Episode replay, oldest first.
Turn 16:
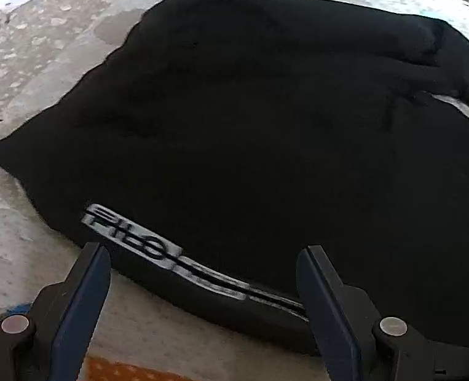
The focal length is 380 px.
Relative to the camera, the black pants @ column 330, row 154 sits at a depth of 8.2 inches.
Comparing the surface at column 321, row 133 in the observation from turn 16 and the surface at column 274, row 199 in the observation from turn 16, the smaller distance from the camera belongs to the surface at column 274, row 199 in the observation from turn 16.
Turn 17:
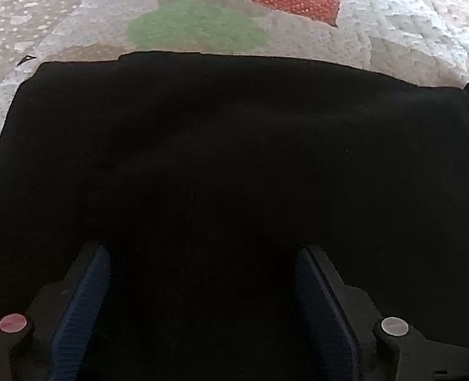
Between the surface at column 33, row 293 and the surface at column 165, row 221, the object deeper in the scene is the surface at column 165, row 221.
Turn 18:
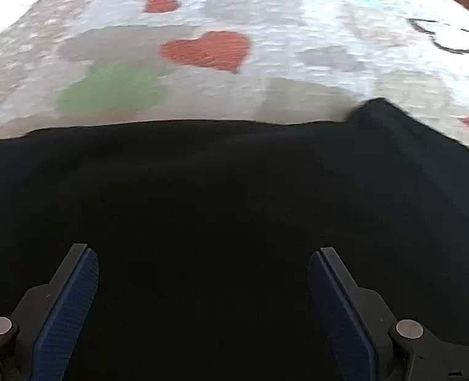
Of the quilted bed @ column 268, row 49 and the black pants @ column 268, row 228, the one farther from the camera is the quilted bed.
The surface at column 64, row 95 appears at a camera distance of 11.8 inches.
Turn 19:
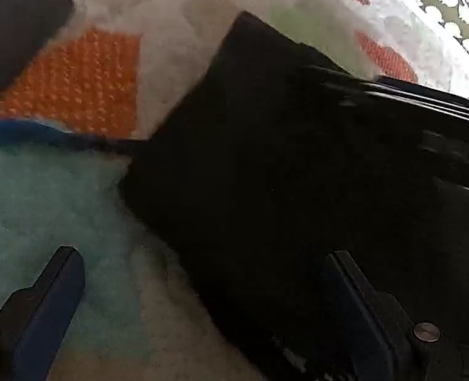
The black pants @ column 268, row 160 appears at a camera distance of 6.2 inches.
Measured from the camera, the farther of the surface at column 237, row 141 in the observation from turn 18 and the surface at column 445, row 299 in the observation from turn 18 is the surface at column 237, row 141 in the observation from turn 18.
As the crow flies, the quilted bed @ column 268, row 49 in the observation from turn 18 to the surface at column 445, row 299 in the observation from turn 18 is 11.3 inches.
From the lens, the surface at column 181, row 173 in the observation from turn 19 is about 5.5 inches away.
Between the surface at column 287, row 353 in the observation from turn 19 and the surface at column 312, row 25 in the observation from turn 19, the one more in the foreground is the surface at column 287, row 353 in the observation from turn 19.
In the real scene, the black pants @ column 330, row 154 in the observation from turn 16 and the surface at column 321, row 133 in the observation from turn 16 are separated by 0.7 inches, point to point.
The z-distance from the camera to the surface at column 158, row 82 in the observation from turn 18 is 12.4 inches.
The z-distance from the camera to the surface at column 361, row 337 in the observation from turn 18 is 3.1 inches.
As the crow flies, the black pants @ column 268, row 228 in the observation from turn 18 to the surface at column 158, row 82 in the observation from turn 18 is 7.5 inches.
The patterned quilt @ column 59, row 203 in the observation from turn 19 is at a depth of 4.8 inches.
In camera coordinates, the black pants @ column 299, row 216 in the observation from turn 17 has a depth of 4.8 inches.
